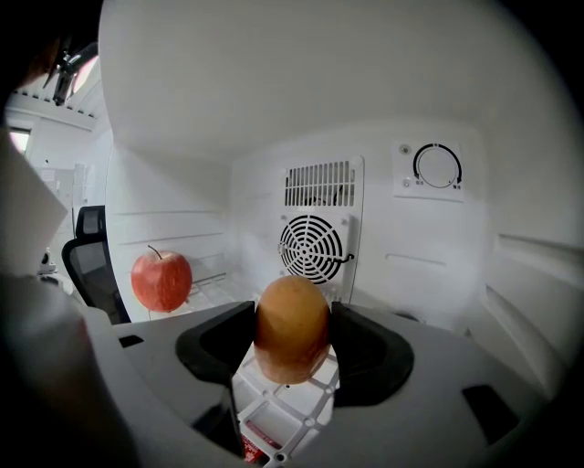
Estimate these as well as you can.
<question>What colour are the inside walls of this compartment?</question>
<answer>The walls are white.</answer>
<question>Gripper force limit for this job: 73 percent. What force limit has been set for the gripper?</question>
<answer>The gripper force limit is 73 percent.</answer>
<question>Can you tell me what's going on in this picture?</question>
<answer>A gripper is holding a rounded orange-brown object inside a white fridge-like compartment, with a red fruit off to the left.</answer>
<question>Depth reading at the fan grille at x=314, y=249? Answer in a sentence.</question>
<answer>It's 138 mm away.</answer>
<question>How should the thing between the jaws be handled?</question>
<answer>Gently, without squeezing hard.</answer>
